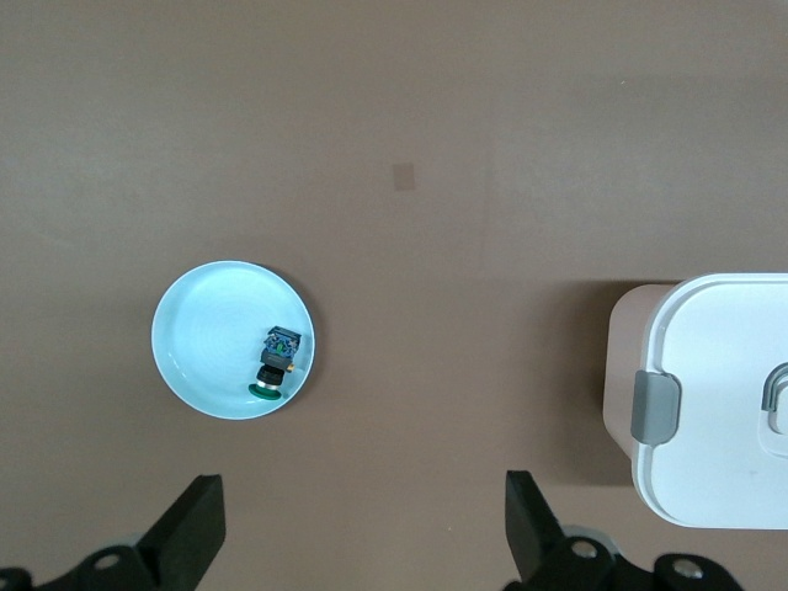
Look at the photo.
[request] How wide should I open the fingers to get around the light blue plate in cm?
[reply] Somewhere near 18.3 centimeters.
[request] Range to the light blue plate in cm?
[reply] The light blue plate sits about 55.3 centimeters away.
